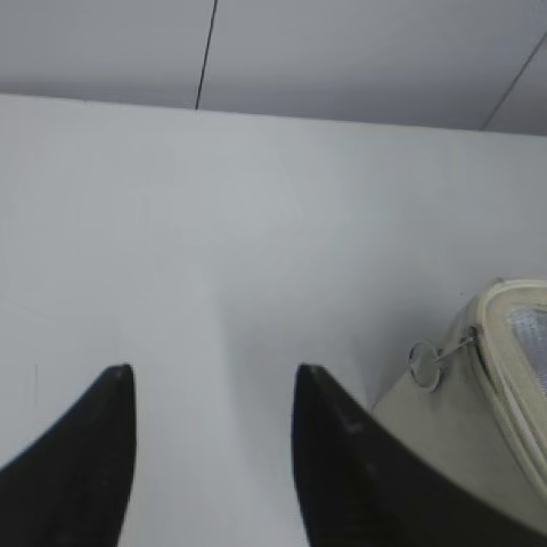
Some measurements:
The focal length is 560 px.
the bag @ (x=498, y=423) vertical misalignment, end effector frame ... Down: 9.8 cm.
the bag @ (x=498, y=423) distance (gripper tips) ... 21.2 cm.
